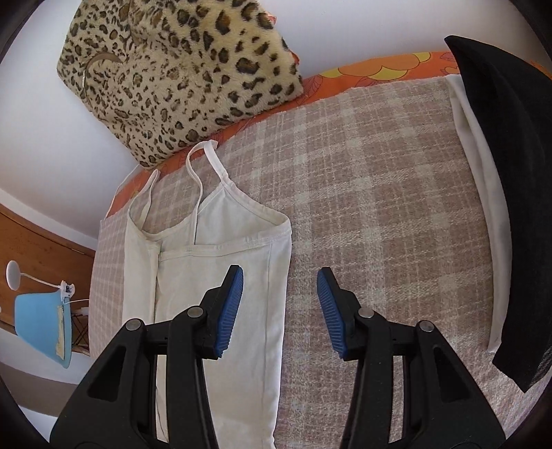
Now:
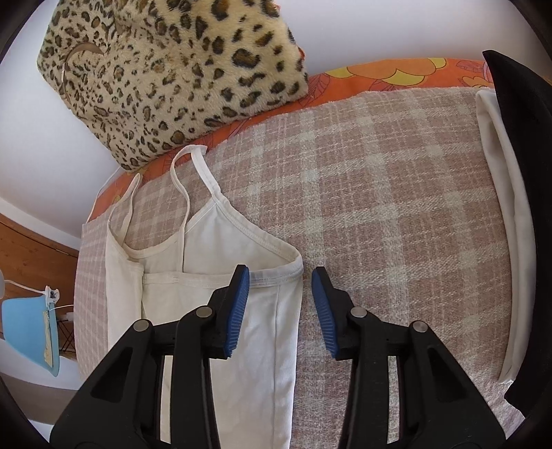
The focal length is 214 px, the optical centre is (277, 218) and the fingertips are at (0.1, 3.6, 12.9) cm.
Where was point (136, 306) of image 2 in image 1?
[151, 281]
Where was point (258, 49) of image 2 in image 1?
[257, 57]
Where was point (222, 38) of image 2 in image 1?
[226, 49]
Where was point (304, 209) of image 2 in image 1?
[295, 186]
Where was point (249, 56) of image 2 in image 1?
[250, 64]
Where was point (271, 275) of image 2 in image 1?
[264, 236]
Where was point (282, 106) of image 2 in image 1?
[281, 105]
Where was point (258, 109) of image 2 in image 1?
[261, 109]
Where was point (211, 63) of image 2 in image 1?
[218, 70]
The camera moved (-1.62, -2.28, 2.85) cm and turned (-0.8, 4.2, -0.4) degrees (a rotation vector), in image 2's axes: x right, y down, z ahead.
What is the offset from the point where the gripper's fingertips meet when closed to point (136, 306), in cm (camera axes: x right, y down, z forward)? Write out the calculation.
Same point in image 1: (151, 281)
Lens distortion: too large to triangulate
Depth by eye ≈ 17.6 cm
Right of the camera ≈ -15.0 cm
Down from the camera ≈ 9.3 cm
Offset = (right, down, depth) - fingertips = (-15.0, 9.3, 17.6) - (0.1, 3.6, 12.9) = (-15.1, 5.7, 4.7) cm
Between the fingers? no
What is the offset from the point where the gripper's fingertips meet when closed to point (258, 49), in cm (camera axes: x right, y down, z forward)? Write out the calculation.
Same point in image 1: (257, 57)
Lens distortion: large, but it mostly cancels out here
Corrected for the turn = (257, 57) rotated by (0.8, -4.2, 0.4) degrees = (242, 51)
Shift in x = 242 - 258 = -16 px
Pixels from centre = 242 - 277 = -35 px
Depth = (focal length · move right - pixels from centre · move ahead) / shift = (214 · (-1.62) - (-35) · 2.85) / (-16) = (-346.68 - (-99.75)) / (-16) = -246.93 / (-16) = 15.4 cm
Right of the camera ≈ -1.8 cm
Down from the camera ≈ -15.9 cm
Offset = (right, down, depth) - fingertips = (-1.8, -15.9, 15.4) - (0.1, 3.6, 12.9) = (-1.9, -19.5, 2.5) cm
Between the fingers? no
